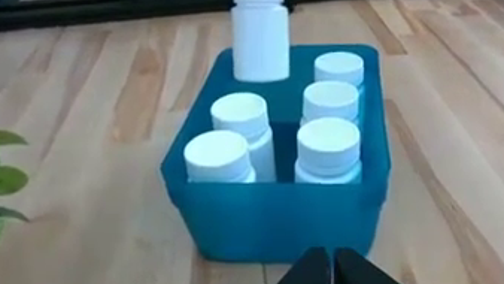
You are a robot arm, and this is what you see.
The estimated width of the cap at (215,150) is 35 mm.
